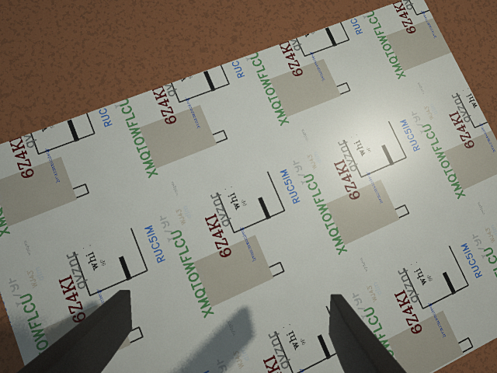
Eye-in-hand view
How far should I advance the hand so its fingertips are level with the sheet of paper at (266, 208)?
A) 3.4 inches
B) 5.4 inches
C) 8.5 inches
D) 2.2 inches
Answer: D
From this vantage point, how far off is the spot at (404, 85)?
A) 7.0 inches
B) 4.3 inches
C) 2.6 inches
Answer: A
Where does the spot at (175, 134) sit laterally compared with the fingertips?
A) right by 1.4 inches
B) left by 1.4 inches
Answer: B
